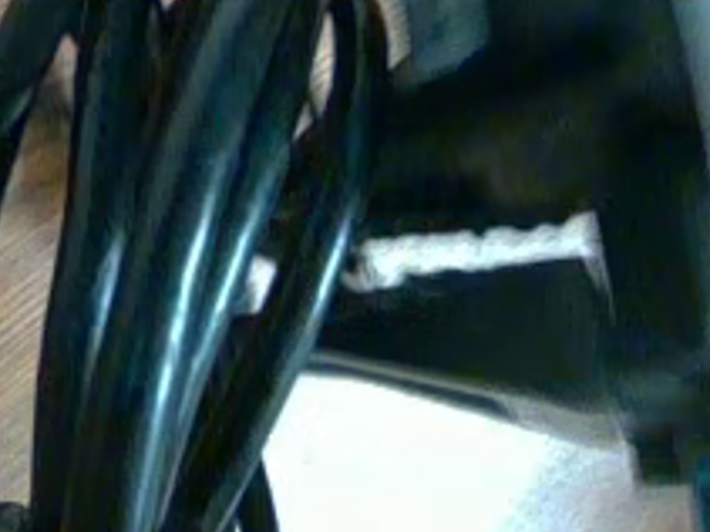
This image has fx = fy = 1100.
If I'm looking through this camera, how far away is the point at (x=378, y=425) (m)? 0.352 m or so.
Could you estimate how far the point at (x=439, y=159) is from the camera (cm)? Its depth is about 16.6 cm.
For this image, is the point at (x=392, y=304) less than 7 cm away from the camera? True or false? false
